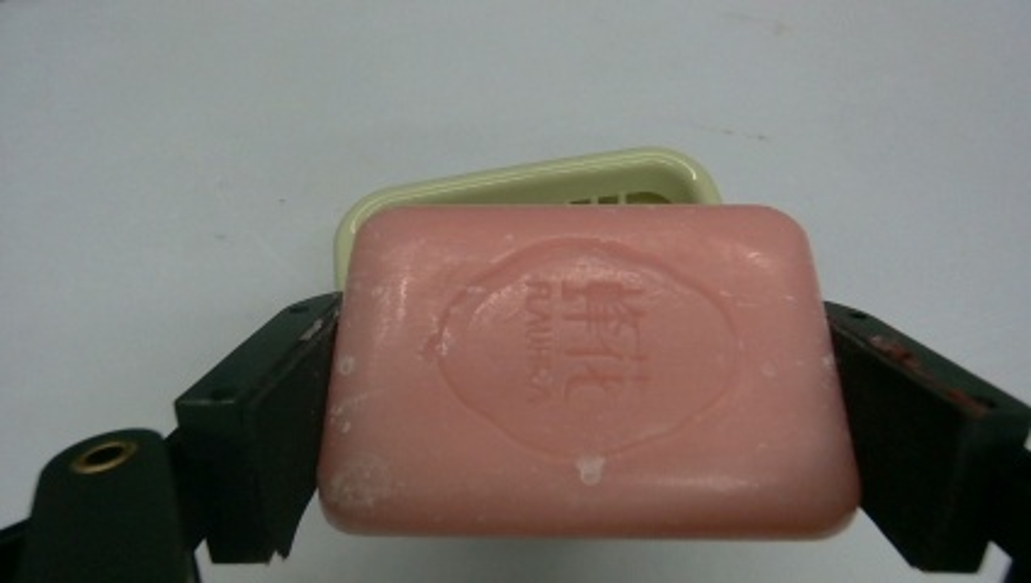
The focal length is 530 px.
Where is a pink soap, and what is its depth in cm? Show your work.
Position in the image: (584, 392)
Edge pixels: (336, 370), (835, 370)
Size in pixels = 835 - 336 = 499 px
Actual size ≈ 7.3 cm
Depth = focal length · actual size / size in pixels = 530 · 7.3 / 499 = 7.8 cm
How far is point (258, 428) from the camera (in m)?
0.06
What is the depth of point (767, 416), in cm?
7.3
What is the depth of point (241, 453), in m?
0.06
